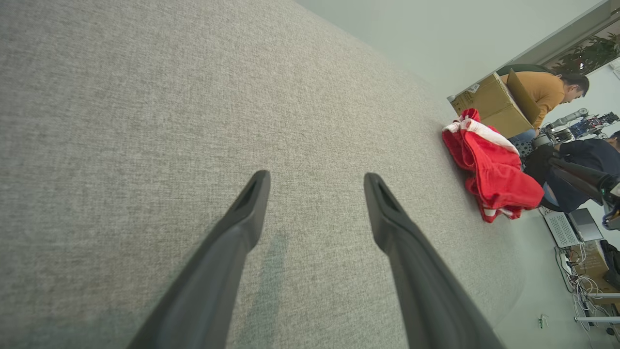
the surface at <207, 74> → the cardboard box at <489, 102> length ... 128.2 centimeters
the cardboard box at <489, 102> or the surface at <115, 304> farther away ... The cardboard box at <489, 102>
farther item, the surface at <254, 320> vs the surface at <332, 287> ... The surface at <332, 287>
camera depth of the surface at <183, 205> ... 12.2 centimeters
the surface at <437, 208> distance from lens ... 27.5 centimeters
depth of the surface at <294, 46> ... 24.2 centimeters
